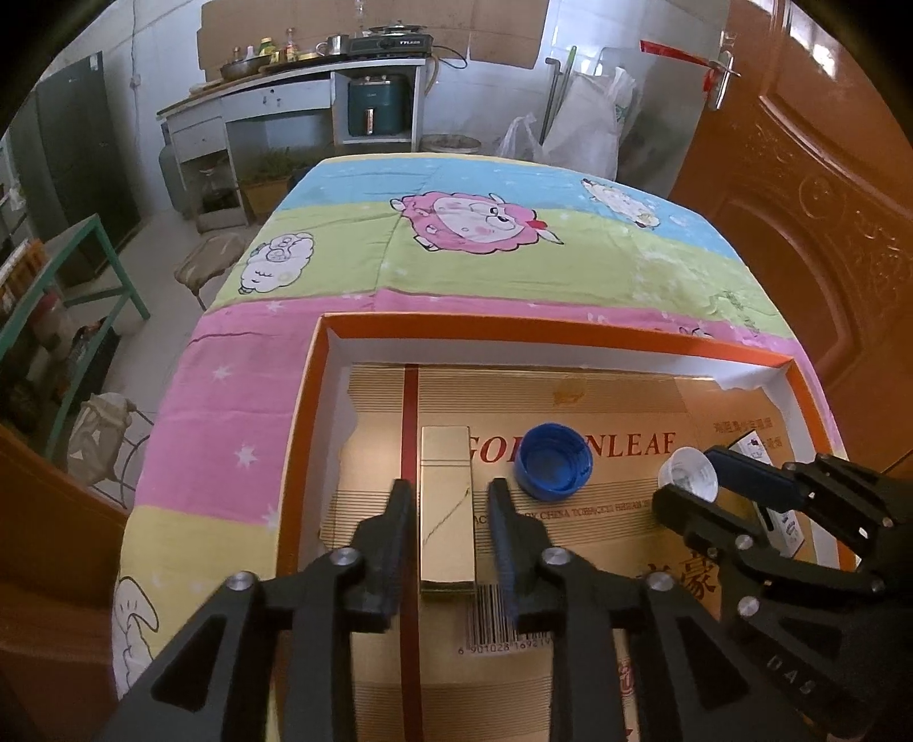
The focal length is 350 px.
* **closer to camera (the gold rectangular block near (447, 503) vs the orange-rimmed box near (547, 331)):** the gold rectangular block
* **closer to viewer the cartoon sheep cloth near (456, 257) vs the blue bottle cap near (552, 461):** the blue bottle cap
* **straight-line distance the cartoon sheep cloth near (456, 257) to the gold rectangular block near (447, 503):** 16.8 centimetres
